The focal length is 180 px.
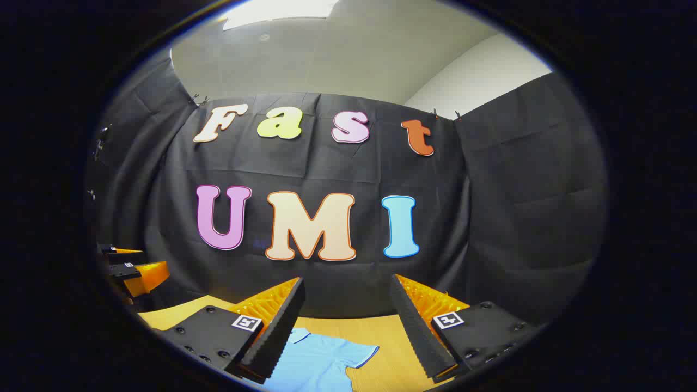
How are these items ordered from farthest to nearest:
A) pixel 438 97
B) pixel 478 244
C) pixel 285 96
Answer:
pixel 438 97, pixel 285 96, pixel 478 244

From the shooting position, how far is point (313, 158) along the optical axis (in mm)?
772

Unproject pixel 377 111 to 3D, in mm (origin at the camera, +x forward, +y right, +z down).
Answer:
(976, 178, -643)

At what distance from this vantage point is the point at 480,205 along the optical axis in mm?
798

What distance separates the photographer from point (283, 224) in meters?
0.63

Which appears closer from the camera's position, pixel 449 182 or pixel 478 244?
pixel 478 244

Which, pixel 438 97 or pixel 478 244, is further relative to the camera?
pixel 438 97

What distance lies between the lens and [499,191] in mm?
685

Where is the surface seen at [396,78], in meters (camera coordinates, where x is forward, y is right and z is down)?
(2.276, 0.837, -2.440)

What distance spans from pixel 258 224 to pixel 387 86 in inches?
129.42

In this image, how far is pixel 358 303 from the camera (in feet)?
1.97

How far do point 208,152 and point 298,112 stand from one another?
1.764 feet

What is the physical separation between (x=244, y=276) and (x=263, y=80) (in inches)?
124.75

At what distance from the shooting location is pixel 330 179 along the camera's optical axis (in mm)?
750

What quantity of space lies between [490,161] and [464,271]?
29.67 inches

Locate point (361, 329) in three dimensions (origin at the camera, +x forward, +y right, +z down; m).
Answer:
(0.494, 0.048, 0.562)

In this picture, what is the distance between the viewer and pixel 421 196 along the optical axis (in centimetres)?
81.3

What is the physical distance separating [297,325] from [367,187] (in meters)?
0.75

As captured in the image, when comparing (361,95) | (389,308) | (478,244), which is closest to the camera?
(389,308)

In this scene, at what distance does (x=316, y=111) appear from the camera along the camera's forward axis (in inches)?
34.11

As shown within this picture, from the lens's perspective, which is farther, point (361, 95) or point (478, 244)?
point (361, 95)

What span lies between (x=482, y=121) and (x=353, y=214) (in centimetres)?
120.8

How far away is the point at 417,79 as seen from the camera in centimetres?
222.0
